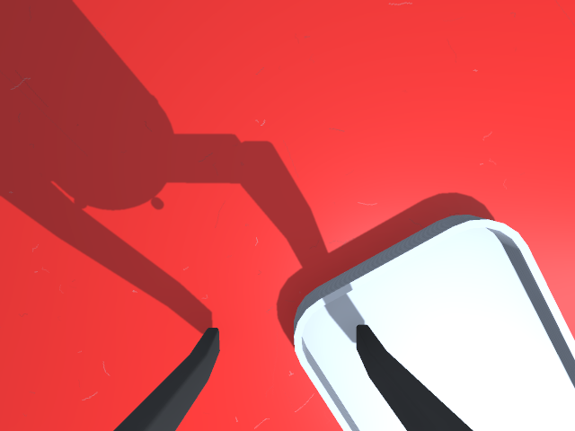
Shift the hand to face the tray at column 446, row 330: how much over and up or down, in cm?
9.2 cm right, 0.4 cm up
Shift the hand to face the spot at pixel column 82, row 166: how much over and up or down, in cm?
11.4 cm left, 9.8 cm up
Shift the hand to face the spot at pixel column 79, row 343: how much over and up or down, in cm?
12.8 cm left, 0.9 cm down
